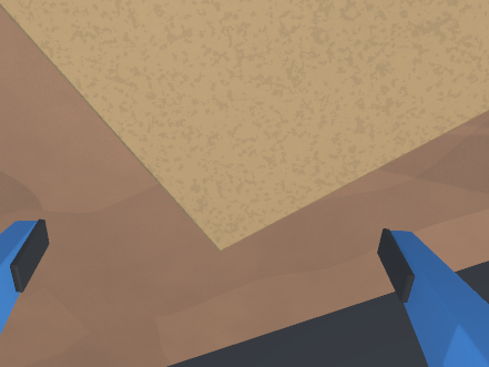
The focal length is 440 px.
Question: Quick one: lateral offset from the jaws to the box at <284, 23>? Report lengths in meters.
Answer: right 0.010 meters

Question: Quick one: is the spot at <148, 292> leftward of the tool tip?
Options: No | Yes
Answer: Yes

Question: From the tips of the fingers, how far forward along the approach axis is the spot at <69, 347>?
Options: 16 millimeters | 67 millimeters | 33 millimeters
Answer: 67 millimeters

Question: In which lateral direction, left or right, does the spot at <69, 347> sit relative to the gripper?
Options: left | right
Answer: left

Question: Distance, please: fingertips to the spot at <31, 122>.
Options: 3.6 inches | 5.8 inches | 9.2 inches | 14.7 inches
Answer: 3.6 inches

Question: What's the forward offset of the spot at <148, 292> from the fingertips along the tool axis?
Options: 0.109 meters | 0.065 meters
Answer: 0.065 meters

